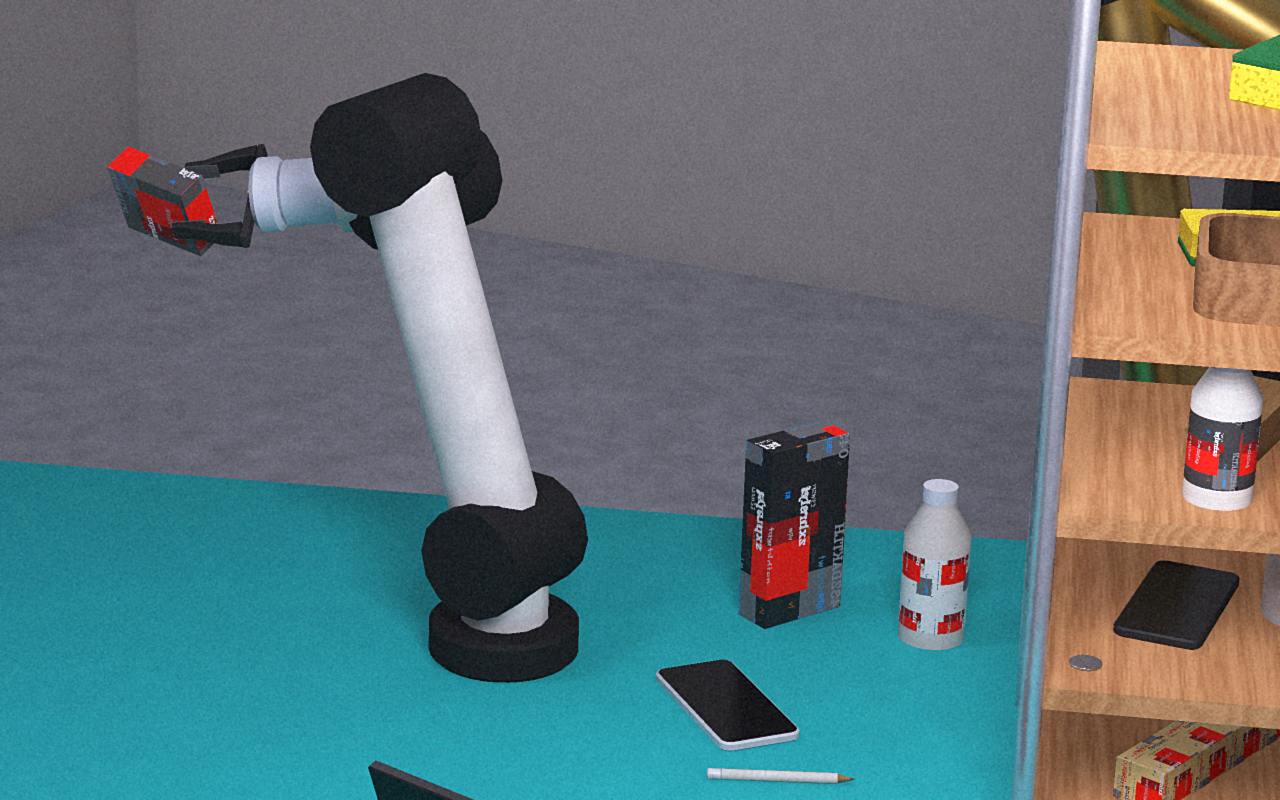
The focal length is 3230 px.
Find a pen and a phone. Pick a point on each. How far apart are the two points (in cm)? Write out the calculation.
Pen: at (776, 776), depth ≈ 256.9 cm
Phone: at (1176, 605), depth ≈ 251.4 cm
Offset in the image plane ≈ 33.9 cm
Depth offset = 256.9 - 251.4 = 5.5 cm
Total distance = √(offset in the image plane² + depth offset²) = √(33.9² + 5.5²) = 34.3 cm
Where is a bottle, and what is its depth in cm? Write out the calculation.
Location: (935, 571)
Edge pixels: (929, 649), (941, 479)
Size in the image = √((941 - 929)² + (649 - 479)²) = 170 px
Actual size ≈ 15.1 cm
Distance = focal length · actual size / size in the image = 3230 · 15.1 / 170 = 286.9 cm
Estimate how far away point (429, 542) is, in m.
2.72
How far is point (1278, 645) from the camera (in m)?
2.47
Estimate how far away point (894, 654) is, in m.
2.80
